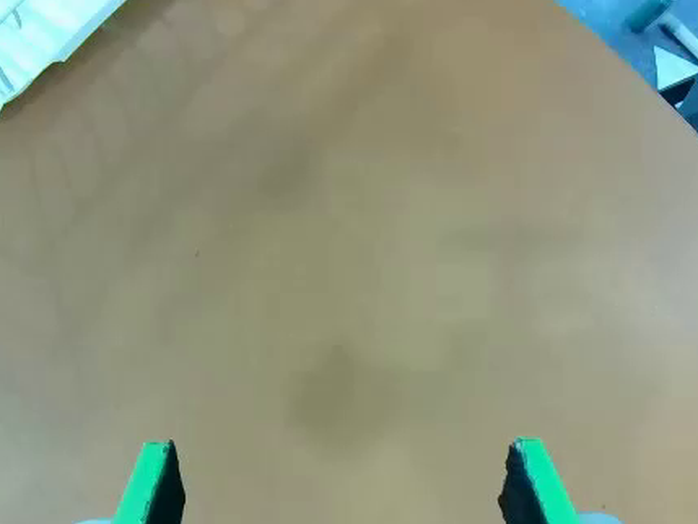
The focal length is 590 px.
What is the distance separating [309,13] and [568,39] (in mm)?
166

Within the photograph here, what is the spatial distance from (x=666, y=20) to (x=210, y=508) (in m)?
1.61

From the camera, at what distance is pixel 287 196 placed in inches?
11.93

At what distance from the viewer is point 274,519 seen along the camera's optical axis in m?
0.27

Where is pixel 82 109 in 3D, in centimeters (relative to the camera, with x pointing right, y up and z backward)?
(-14.6, 8.5, -29.6)

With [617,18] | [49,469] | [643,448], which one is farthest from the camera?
[617,18]

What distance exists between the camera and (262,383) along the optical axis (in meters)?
0.28

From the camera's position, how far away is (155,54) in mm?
309

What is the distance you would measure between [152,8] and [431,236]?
20.9 centimetres

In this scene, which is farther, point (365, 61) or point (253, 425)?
point (365, 61)

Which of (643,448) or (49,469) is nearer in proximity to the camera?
(49,469)

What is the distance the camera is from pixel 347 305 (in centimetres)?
29.6

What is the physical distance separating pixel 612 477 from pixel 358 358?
16.3 centimetres

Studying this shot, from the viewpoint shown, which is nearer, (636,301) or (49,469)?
(49,469)

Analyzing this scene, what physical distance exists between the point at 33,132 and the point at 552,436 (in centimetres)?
33.0

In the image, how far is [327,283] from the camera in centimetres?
29.7

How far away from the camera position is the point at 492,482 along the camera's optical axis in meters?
0.29

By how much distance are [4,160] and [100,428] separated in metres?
0.15

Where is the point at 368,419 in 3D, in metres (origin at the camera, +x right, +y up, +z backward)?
(0.010, -0.078, -0.287)

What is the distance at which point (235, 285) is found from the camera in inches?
11.43

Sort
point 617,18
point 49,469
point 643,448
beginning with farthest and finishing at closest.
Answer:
point 617,18 → point 643,448 → point 49,469

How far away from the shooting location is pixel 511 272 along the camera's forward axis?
1.023 feet

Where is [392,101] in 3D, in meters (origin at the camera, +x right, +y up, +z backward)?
(0.024, 0.089, -0.322)
